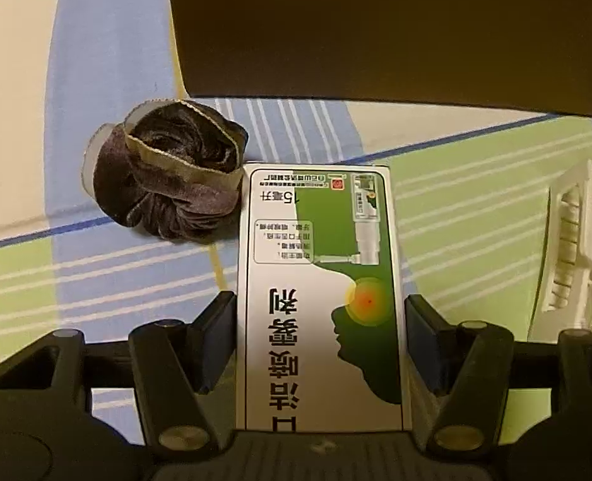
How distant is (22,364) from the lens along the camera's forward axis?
0.08 m

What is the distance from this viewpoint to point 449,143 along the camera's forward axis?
0.21 metres

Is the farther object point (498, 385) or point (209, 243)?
point (209, 243)

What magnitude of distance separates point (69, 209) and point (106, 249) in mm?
25

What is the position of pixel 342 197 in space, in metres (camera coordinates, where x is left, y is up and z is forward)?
(-0.018, 0.017, 0.184)

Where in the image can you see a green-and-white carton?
[319,294]

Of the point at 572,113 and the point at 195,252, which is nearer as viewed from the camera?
the point at 195,252

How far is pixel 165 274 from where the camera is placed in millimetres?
179

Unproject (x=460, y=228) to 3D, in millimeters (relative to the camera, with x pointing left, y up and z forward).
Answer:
(-74, 5, 203)

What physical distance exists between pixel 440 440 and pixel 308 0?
148 millimetres

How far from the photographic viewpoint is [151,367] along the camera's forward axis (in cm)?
8.3

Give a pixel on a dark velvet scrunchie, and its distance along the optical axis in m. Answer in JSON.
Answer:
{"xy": [171, 180], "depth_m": 0.150}

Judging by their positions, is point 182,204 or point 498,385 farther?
point 182,204

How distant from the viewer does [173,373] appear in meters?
0.08

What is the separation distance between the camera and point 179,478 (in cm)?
5.7

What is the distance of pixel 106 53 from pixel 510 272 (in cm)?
22.3

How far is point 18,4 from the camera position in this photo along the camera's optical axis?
219 millimetres

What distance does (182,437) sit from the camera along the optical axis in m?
0.07

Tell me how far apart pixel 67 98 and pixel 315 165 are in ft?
0.41
